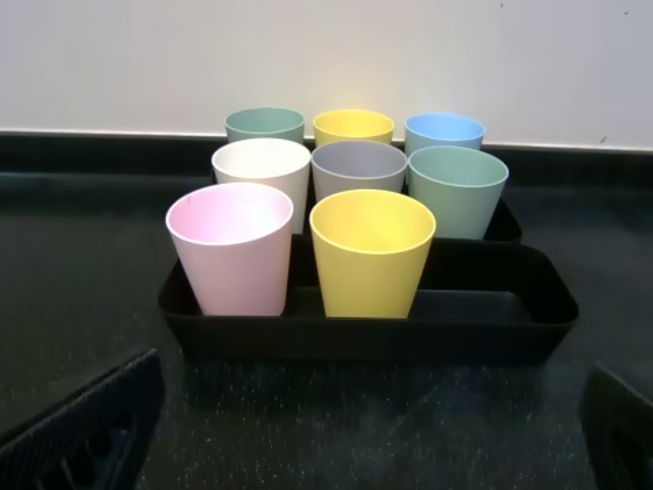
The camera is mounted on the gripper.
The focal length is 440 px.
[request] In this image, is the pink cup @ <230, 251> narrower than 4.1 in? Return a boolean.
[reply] True
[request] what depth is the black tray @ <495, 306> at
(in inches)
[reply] The black tray @ <495, 306> sits about 12.9 in away.
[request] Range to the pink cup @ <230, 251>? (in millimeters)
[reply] It's 245 mm away.
